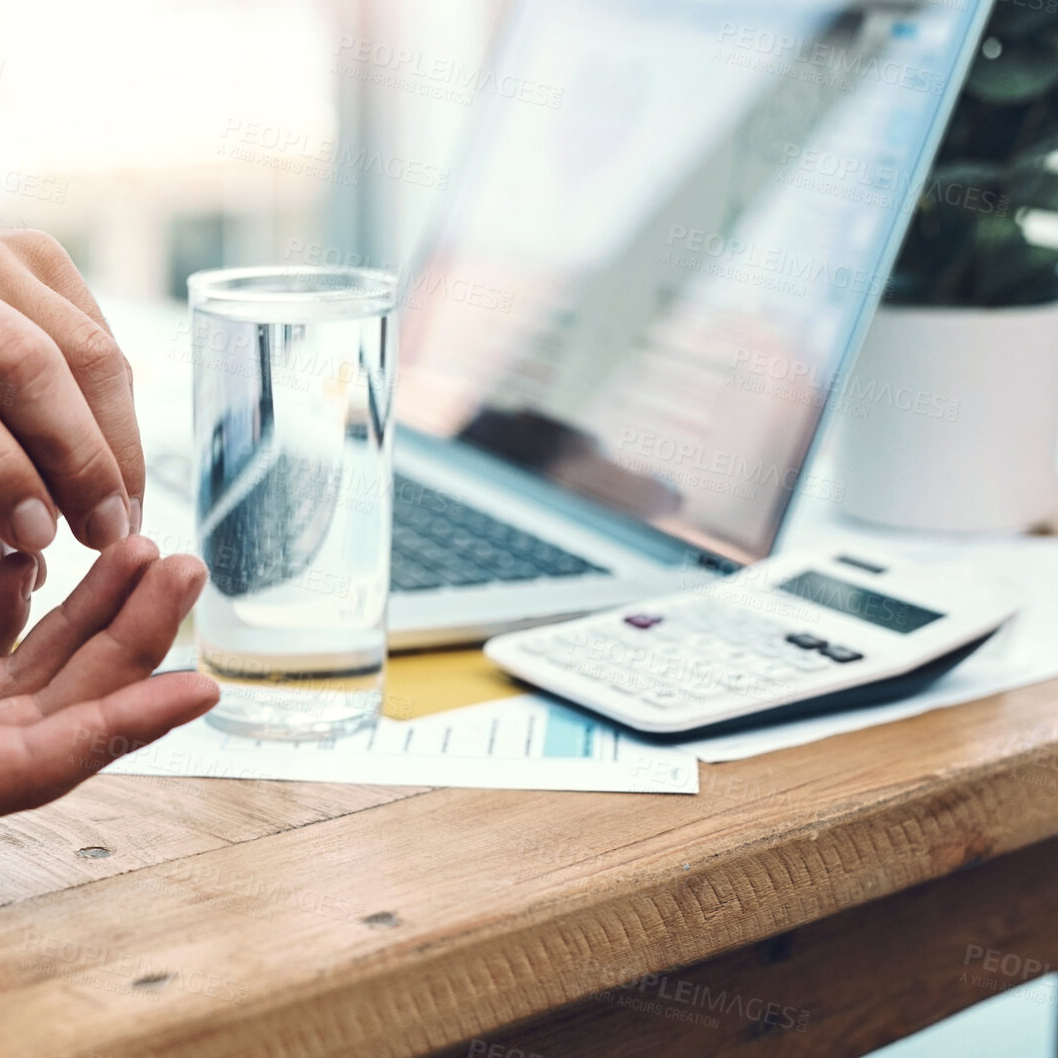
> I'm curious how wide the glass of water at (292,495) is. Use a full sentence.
The breadth of the glass of water at (292,495) is about 2.4 in.
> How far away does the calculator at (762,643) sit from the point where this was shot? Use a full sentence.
From the look of it, the calculator at (762,643) is 31.3 in from the camera.
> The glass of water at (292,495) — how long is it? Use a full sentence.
Physically, the glass of water at (292,495) is about 5.8 in in length.
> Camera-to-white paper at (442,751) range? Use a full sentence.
The camera sees the white paper at (442,751) at a depth of 29.4 in.
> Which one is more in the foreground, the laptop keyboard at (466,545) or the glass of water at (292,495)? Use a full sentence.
Looking at the laptop keyboard at (466,545) and the glass of water at (292,495), what sits nearer the lens is the glass of water.
